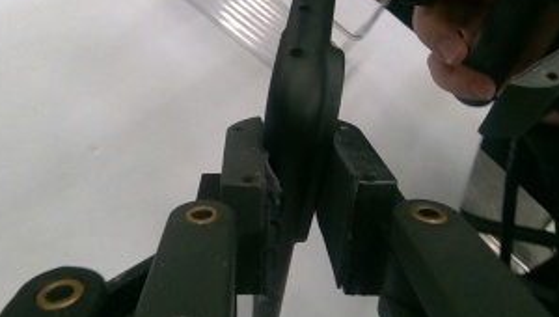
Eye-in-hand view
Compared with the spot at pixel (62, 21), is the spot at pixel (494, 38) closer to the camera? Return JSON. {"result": true}
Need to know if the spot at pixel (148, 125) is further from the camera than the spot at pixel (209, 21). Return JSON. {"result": false}
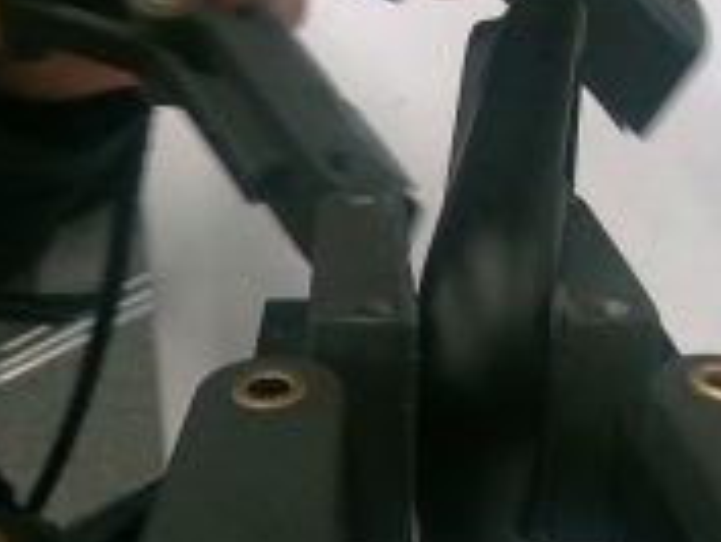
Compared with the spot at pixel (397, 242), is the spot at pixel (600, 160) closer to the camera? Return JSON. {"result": false}
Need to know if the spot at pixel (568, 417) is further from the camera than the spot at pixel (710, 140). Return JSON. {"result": false}
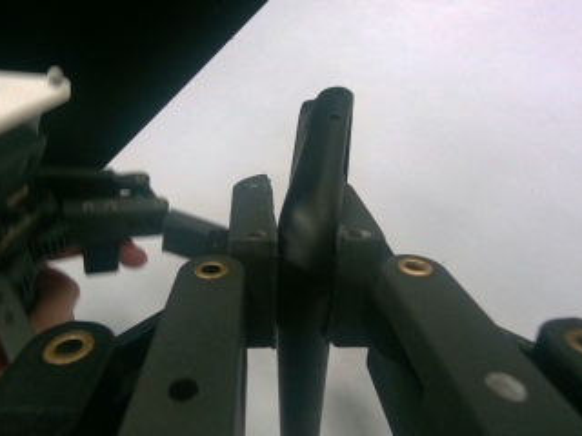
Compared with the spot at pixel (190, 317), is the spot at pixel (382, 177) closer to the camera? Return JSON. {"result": false}
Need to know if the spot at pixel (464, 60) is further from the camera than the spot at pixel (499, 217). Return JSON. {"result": true}
